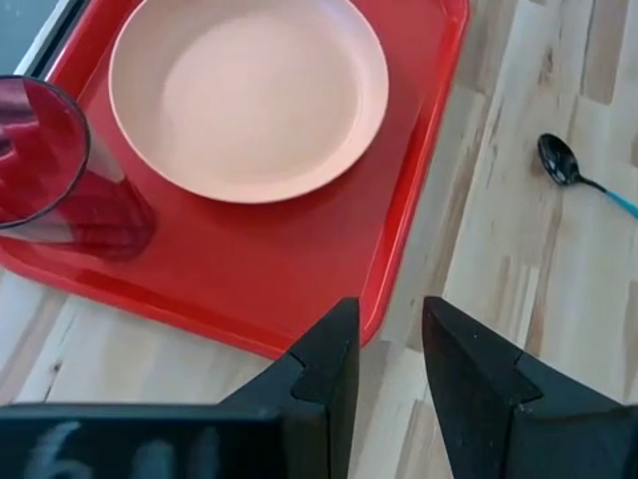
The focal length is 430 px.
Question: Find the depth of pixel (x=456, y=116).
Answer: 0.445 meters

Question: Who's farther from the camera here, pixel (x=285, y=196) or pixel (x=36, y=166)?
Answer: Pixel (x=285, y=196)

Question: Can you tell how far pixel (x=400, y=79) is from the camera?
Answer: 0.451 meters

